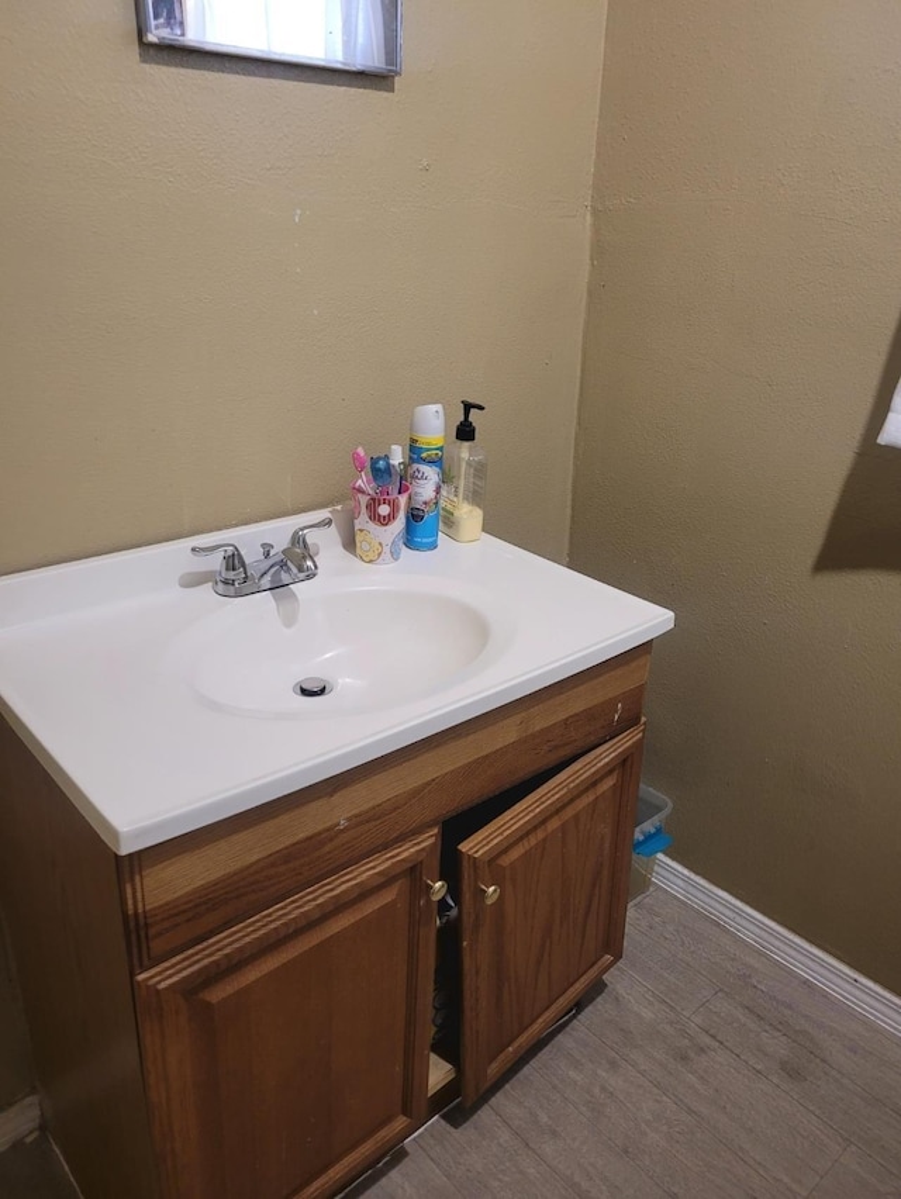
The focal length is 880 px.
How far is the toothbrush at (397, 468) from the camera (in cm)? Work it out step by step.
Edges: (394, 444), (400, 492)
True size across the line of sight ~ 7.4 cm
Size in the image = sqrt((400 - 394)**2 + (492 - 444)**2) = 48 px
Depth = focal length * true size / size in the image = 880 * 7.4 / 48 = 135.7 cm
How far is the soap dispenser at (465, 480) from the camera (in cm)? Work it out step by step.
Edges: (466, 400), (460, 543)
True size across the line of sight ~ 23.5 cm
Size in the image = sqrt((466 - 460)**2 + (543 - 400)**2) = 143 px
Depth = focal length * true size / size in the image = 880 * 23.5 / 143 = 144.6 cm
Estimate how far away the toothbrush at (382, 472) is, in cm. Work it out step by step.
Edges: (379, 455), (383, 494)
True size across the line of sight ~ 5.9 cm
Size in the image = sqrt((383 - 379)**2 + (494 - 455)**2) = 39 px
Depth = focal length * true size / size in the image = 880 * 5.9 / 39 = 133.1 cm
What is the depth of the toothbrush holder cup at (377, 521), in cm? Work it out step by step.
Edges: (379, 493), (379, 565)
True size across the line of sight ~ 10.8 cm
Size in the image = 565 - 493 = 72 px
Depth = focal length * true size / size in the image = 880 * 10.8 / 72 = 132.0 cm
